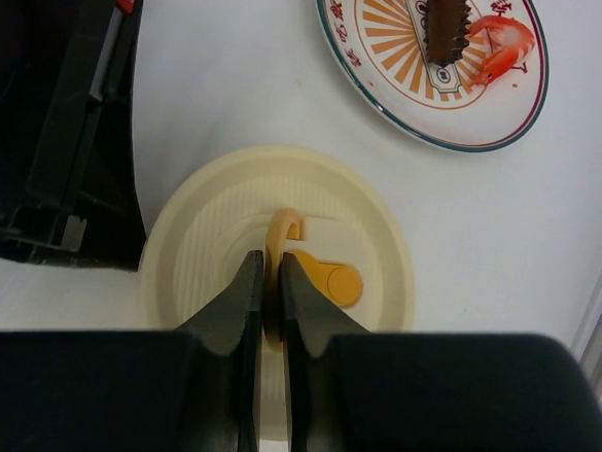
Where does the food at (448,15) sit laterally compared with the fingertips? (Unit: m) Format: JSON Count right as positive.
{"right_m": 0.123}

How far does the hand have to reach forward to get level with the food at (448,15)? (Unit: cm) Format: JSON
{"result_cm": 20.4}

